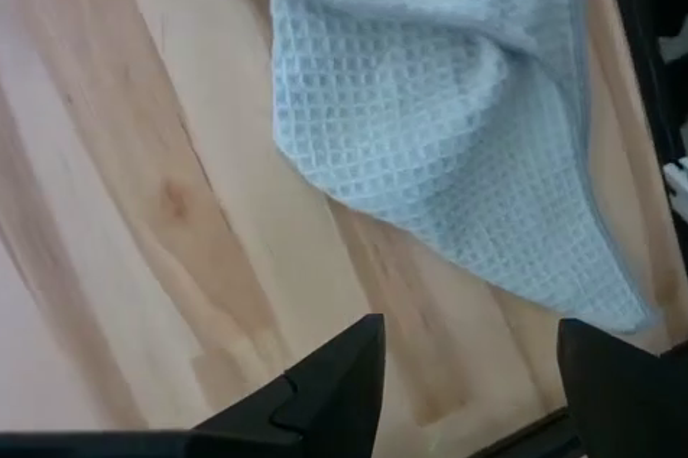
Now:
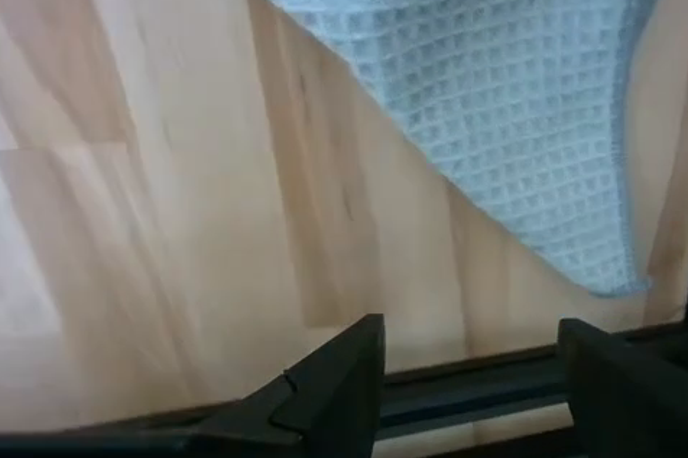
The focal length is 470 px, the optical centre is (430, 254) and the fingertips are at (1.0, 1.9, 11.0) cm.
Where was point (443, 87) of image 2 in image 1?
[471, 226]
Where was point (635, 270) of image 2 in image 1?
[647, 306]
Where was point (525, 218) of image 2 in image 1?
[554, 294]
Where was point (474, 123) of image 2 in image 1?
[498, 241]
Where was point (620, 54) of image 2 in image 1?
[578, 166]
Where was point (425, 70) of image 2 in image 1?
[458, 219]
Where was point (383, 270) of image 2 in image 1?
[463, 363]
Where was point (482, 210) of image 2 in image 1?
[521, 297]
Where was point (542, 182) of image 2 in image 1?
[557, 265]
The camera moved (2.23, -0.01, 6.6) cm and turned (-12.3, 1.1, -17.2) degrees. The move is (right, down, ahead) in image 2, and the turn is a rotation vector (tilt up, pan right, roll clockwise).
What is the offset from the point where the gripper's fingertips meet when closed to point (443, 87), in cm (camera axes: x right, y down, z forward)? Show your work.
Same point in image 1: (471, 226)
Lens distortion: small
Corrected for the turn = (471, 226) rotated by (12.3, -1.1, 17.2) degrees = (485, 136)
Parallax in y = 136 - 87 = 49 px
Pixels from centre = 136 - 254 = -118 px
Depth = (focal length × move down - pixels from centre × move ahead) / parallax = (470 × (-0.01) - (-118) × 6.6) / 49 = (-4.7 - (-778.8)) / 49 = 774.1 / 49 = 15.8 cm
Right of the camera = (x - centre x) × depth / focal length = (443 - 430) × 15.8 / 470 = 0.4 cm
Down from the camera = (y - centre y) × depth / focal length = (87 - 254) × 15.8 / 470 = -5.6 cm
From the fingertips = (right, down, depth) - fingertips = (0.4, -5.6, 15.8) - (1.0, 1.9, 11.0) = (-0.6, -7.5, 4.8) cm
Is that point where the fingertips would close? no
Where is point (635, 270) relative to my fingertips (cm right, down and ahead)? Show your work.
Same point in image 1: (647, 306)
Lens distortion: small
Corrected for the turn = (647, 306) rotated by (12.3, -1.1, 17.2) degrees = (624, 266)
Parallax in x = 624 - 635 = -11 px
Pixels from centre = 624 - 430 = 194 px
Depth = (focal length × move right - pixels from centre × move ahead) / parallax = (470 × 2.23 - 194 × 6.6) / (-11) = (1048.1 - 1280.4) / (-11) = -232.3 / (-11) = 21.1 cm
Right of the camera = (x - centre x) × depth / focal length = (635 - 430) × 21.1 / 470 = 9.2 cm
Down from the camera = (y - centre y) × depth / focal length = (270 - 254) × 21.1 / 470 = 0.7 cm
From the fingertips = (right, down, depth) - fingertips = (9.2, 0.7, 21.1) - (1.0, 1.9, 11.0) = (8.2, -1.2, 10.1) cm
Is that point where the fingertips would close? no
